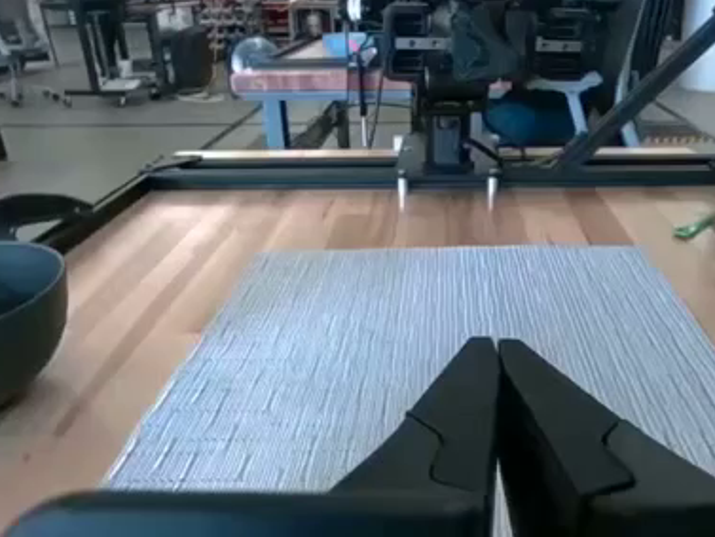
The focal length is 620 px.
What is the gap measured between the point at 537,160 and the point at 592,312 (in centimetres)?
34.7

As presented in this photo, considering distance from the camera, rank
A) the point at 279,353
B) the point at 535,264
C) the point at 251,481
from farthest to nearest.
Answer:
the point at 535,264
the point at 279,353
the point at 251,481

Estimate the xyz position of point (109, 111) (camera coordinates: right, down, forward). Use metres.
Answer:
(-1.931, -1.244, 5.164)

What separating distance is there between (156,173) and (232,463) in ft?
1.79

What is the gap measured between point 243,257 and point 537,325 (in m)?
0.29

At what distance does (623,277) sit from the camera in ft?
1.63

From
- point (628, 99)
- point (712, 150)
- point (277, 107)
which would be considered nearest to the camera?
point (628, 99)

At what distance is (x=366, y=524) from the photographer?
1.40 inches

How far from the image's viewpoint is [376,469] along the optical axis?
63 mm

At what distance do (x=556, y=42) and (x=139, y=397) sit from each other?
0.45m

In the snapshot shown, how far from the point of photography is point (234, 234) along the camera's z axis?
0.65 metres

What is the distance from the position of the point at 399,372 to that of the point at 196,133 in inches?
167.62

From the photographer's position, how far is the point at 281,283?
21.30 inches

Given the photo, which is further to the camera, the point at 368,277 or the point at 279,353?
the point at 368,277

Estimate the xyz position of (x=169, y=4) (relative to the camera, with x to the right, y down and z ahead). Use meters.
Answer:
(-1.352, -1.933, 4.718)

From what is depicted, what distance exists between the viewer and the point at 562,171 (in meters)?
0.73

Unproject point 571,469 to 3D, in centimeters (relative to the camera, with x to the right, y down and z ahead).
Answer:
(2.2, 2.1, 6.1)

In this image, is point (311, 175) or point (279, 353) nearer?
point (279, 353)

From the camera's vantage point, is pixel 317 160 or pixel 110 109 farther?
pixel 110 109

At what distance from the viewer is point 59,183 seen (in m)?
3.56

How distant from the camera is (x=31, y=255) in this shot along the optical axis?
44.8cm

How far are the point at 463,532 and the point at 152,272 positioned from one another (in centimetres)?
57.7

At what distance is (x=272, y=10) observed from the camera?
4734 millimetres
